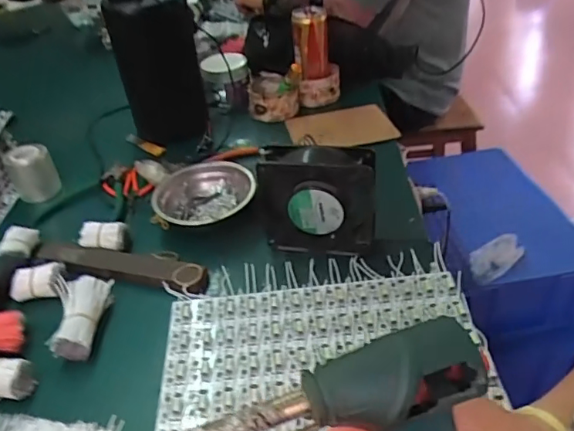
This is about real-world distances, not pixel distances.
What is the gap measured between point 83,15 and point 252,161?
3.339ft

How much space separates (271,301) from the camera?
0.520 m

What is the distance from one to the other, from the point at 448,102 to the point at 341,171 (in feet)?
3.156

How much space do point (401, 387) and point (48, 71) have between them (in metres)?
1.477

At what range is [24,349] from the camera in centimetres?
51.0

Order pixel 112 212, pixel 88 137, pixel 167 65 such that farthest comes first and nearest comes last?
pixel 88 137, pixel 167 65, pixel 112 212

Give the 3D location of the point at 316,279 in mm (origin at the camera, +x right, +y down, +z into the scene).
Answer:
(32, 68, 539)

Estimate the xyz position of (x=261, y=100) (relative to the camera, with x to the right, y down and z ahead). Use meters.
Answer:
(-0.044, -0.195, 0.856)

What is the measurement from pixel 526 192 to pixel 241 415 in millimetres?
1216

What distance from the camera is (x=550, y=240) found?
127.3 cm

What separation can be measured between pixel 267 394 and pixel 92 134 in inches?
26.73

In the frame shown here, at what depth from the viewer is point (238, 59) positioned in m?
0.953

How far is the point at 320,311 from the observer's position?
1.658 ft

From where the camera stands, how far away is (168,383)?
1.492 feet

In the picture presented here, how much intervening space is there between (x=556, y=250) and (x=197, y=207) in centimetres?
100.8

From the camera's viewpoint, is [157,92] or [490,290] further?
[490,290]

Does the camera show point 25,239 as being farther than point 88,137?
No

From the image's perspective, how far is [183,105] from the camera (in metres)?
0.828

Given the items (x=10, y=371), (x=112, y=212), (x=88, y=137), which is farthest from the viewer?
(x=88, y=137)

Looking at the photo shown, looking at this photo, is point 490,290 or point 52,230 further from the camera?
point 490,290

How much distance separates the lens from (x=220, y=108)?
937mm

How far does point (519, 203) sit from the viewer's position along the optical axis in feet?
4.164

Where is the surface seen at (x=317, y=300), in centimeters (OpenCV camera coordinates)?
(3.1, 8.7, 51.6)
